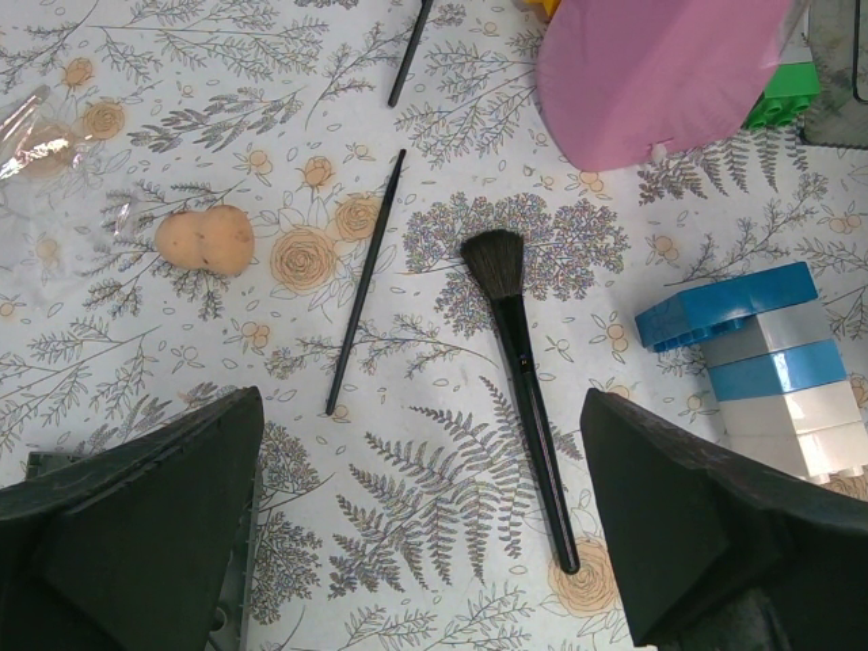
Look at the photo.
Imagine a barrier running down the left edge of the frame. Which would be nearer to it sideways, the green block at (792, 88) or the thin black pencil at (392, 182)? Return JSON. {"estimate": "the thin black pencil"}
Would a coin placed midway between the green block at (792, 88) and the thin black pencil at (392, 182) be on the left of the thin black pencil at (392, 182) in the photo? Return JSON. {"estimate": "no"}
